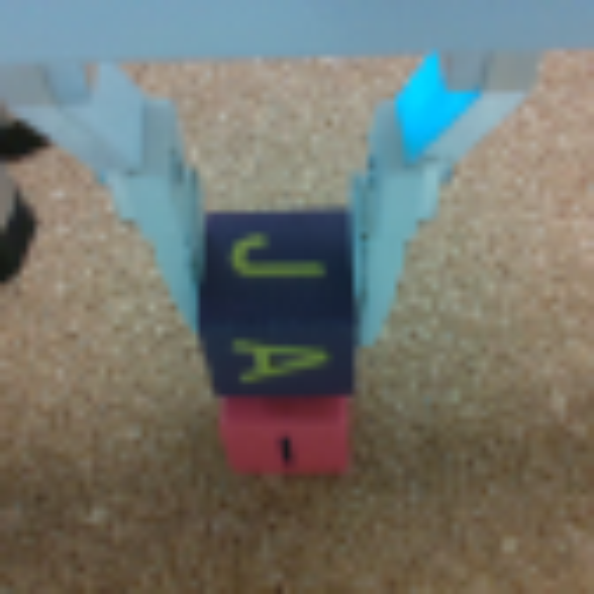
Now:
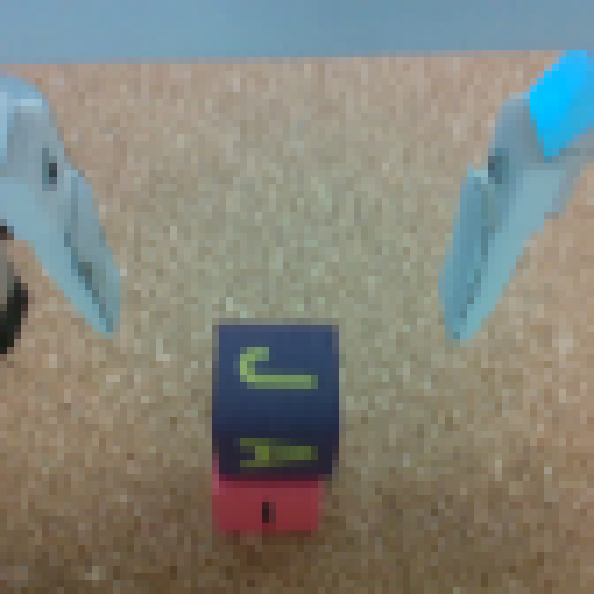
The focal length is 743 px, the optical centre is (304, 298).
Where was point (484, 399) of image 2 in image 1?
[544, 328]
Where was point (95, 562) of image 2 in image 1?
[96, 503]
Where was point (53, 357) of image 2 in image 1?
[60, 285]
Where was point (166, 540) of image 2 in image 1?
[175, 480]
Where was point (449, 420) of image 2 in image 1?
[501, 352]
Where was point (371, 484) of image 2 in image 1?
[409, 421]
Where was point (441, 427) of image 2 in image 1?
[493, 359]
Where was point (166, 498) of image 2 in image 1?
[177, 434]
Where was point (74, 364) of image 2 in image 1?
[82, 292]
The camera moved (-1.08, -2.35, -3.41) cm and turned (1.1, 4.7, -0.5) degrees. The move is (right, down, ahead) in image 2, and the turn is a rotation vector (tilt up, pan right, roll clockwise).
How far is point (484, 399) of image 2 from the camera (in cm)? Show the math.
Same point in image 1: (544, 328)
Lens distortion: small
Without the rotation = (544, 328) rotated by (-1.1, -4.7, 0.5) degrees = (478, 343)
Disparity in y = 343 - 399 = -56 px
Pixels from centre = 343 - 298 = 45 px
Depth = (focal length × move down - pixels from centre × move ahead) / disparity = (743 × (-2.35) - 45 × (-3.41)) / (-56) = (-1746.05 - (-153.45)) / (-56) = -1592.6 / (-56) = 28.4 cm
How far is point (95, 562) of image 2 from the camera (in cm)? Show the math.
Same point in image 1: (96, 503)
Lens distortion: small
Without the rotation = (96, 503) rotated by (-1.1, -4.7, 0.5) degrees = (25, 522)
Disparity in x = 25 - 95 = -70 px
Pixels from centre = 25 - 304 = -279 px
Depth = (focal length × move right - pixels from centre × move ahead) / disparity = (743 × (-1.08) - (-279) × (-3.41)) / (-70) = (-802.44 - 951.39) / (-70) = -1753.83 / (-70) = 25.1 cm
